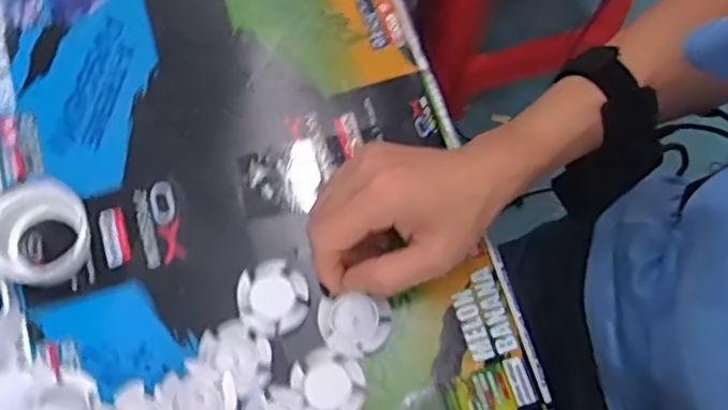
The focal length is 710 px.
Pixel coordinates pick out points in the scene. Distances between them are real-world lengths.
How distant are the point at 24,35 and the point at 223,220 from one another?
18.7cm

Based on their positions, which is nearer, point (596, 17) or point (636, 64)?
point (636, 64)

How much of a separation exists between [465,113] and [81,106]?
0.83 meters

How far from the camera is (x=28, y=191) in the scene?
41.2 centimetres

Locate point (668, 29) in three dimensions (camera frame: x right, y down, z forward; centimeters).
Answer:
(17.9, -10.3, 41.8)

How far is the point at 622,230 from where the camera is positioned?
52.6cm

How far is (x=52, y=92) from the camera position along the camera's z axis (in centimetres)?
45.7

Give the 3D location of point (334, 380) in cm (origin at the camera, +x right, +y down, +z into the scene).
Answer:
(-1.6, 9.7, 39.2)

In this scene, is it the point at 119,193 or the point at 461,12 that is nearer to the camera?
the point at 119,193

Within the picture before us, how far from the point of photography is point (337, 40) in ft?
1.53

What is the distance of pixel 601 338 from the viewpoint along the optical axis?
0.52m

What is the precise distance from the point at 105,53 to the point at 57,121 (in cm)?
5.5

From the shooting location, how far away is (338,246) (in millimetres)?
375

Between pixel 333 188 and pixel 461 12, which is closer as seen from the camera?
pixel 333 188

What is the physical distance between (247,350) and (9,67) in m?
0.24

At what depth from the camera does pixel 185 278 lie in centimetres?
42.1

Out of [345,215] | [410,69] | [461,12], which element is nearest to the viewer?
[345,215]

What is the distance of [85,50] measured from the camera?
46.7cm

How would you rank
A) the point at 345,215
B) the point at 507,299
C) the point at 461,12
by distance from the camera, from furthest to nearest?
the point at 461,12 → the point at 507,299 → the point at 345,215

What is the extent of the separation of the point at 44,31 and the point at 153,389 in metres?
0.25

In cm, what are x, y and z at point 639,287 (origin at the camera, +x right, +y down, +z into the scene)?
(18.8, 5.6, 48.6)

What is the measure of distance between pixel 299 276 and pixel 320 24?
0.555 feet

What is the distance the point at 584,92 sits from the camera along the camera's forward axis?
1.340 ft
